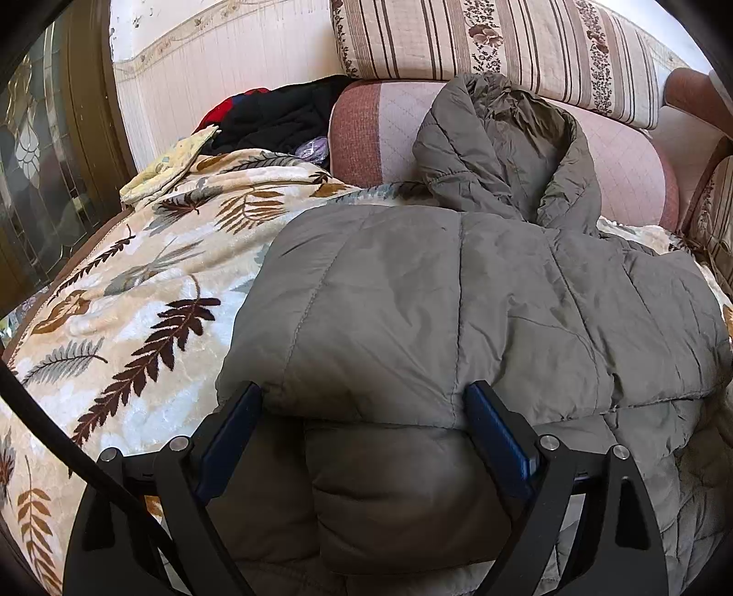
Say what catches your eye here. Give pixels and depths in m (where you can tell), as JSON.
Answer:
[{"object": "pink bolster", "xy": [367, 133], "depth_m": 0.416}, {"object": "leaf-print blanket", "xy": [115, 298]}, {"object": "grey puffer jacket", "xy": [458, 298], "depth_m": 0.129}]

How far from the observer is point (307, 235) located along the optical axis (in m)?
0.190

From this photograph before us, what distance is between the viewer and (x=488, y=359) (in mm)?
108

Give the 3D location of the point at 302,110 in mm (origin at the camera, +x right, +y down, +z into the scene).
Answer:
(-136, -426, 495)

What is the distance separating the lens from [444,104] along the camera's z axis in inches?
10.40

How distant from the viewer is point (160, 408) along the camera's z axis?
160mm

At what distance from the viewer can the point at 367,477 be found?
0.086 metres

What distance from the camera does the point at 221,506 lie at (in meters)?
0.095

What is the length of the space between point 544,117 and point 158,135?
1181 mm

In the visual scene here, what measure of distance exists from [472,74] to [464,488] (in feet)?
1.403

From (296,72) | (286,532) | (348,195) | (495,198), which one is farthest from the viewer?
(296,72)

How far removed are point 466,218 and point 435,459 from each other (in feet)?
0.538

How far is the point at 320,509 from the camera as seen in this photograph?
0.082 meters

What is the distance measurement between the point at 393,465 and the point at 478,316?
0.240 feet

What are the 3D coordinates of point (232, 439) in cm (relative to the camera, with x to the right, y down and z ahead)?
(-4.4, 4.4, 7.9)

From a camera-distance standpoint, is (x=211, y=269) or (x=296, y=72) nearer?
(x=211, y=269)

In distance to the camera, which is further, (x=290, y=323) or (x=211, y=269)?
(x=211, y=269)

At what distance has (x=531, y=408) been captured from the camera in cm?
9.3
